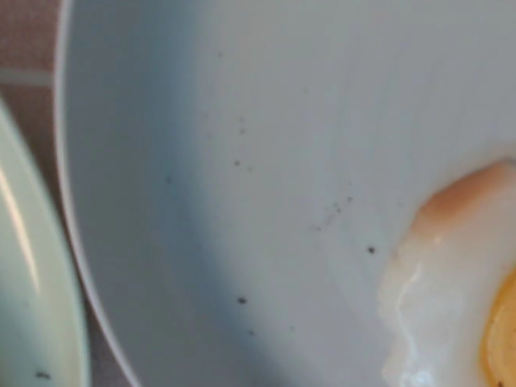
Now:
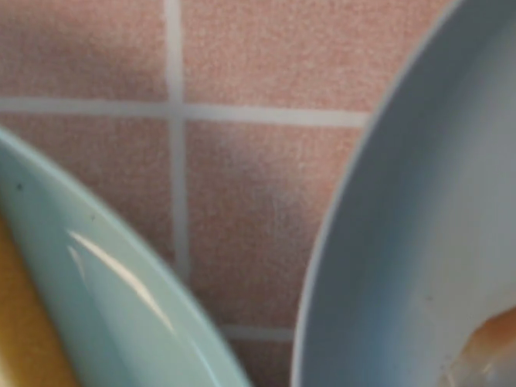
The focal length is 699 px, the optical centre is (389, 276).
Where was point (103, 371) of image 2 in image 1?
out of view
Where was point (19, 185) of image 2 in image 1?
out of view
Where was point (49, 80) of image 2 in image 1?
out of view
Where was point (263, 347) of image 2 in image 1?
[30, 92]
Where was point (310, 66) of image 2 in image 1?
out of view
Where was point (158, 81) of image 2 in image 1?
out of view
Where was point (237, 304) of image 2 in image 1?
out of view
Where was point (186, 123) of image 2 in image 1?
out of view
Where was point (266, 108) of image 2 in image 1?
out of view
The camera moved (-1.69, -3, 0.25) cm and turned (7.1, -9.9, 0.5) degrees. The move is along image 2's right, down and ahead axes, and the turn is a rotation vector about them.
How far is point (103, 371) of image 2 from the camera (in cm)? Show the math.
Match in image 1: out of view, so can't triangulate
Estimated depth ≈ 13.7 cm
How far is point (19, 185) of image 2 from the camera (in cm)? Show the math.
Match in image 1: out of view, so can't triangulate
Estimated depth ≈ 13.0 cm
